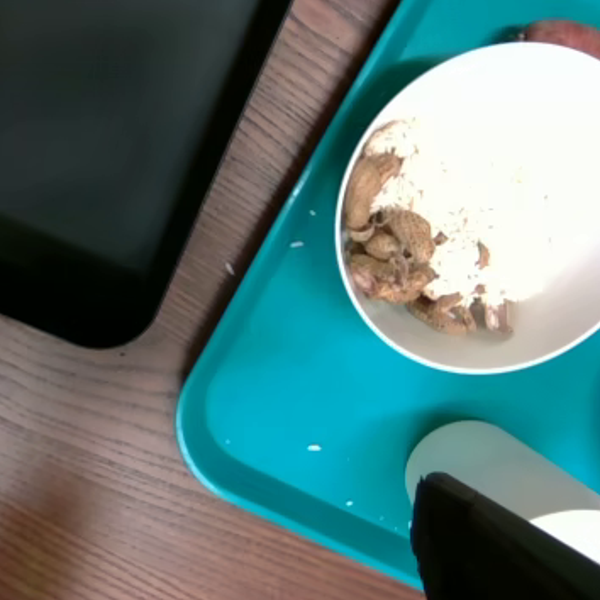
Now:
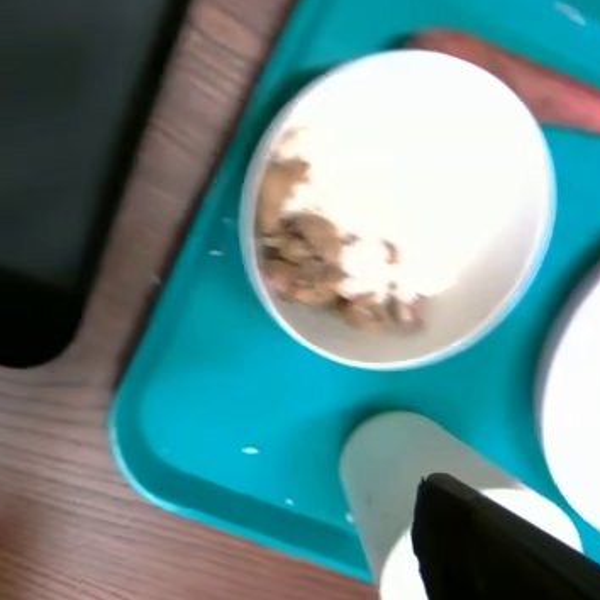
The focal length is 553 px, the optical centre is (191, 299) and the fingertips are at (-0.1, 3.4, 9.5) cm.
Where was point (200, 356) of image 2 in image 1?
[272, 349]
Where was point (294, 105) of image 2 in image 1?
[392, 98]
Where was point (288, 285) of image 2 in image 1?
[372, 281]
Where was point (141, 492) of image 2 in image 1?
[201, 481]
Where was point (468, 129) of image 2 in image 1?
[581, 128]
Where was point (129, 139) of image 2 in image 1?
[218, 130]
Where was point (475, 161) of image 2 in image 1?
[584, 163]
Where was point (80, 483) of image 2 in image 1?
[139, 468]
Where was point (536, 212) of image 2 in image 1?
out of view
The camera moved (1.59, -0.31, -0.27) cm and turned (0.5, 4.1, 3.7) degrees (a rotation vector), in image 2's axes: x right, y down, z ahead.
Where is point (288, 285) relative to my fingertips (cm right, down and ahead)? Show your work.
In image 1: (372, 281)
Lens distortion: small
With the camera's turn undone = (372, 281) rotated by (-0.5, -4.1, -3.7) degrees = (328, 276)
Disparity in x = 328 - 288 = 40 px
Pixels from centre = 328 - 191 = 137 px
Depth = (focal length * move right - pixels from centre * move ahead) / disparity = (553 * 1.59 - 137 * (-0.27)) / 40 = (879.27 - (-36.99)) / 40 = 916.26 / 40 = 22.9 cm
Right of the camera = (x - centre x) * depth / focal length = (288 - 191) * 22.9 / 553 = 4.0 cm
Down from the camera = (y - centre y) * depth / focal length = (285 - 299) * 22.9 / 553 = -0.6 cm
Offset = (right, down, depth) - fingertips = (4.0, -0.6, 22.9) - (-0.1, 3.4, 9.5) = (4.1, -4.0, 13.4) cm
Between the fingers? no
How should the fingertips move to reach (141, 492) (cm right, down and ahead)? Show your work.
In image 1: (201, 481)
Lens distortion: small
With the camera's turn undone = (201, 481) rotated by (-0.5, -4.1, -3.7) degrees = (173, 487)
Disparity in x = 173 - 141 = 32 px
Pixels from centre = 173 - 191 = -18 px
Depth = (focal length * move right - pixels from centre * move ahead) / disparity = (553 * 1.59 - (-18) * (-0.27)) / 32 = (879.27 - 4.86) / 32 = 874.41 / 32 = 27.3 cm
Right of the camera = (x - centre x) * depth / focal length = (141 - 191) * 27.3 / 553 = -2.5 cm
Down from the camera = (y - centre y) * depth / focal length = (492 - 299) * 27.3 / 553 = 9.5 cm
Offset = (right, down, depth) - fingertips = (-2.5, 9.5, 27.3) - (-0.1, 3.4, 9.5) = (-2.4, 6.1, 17.8) cm
Between the fingers? no
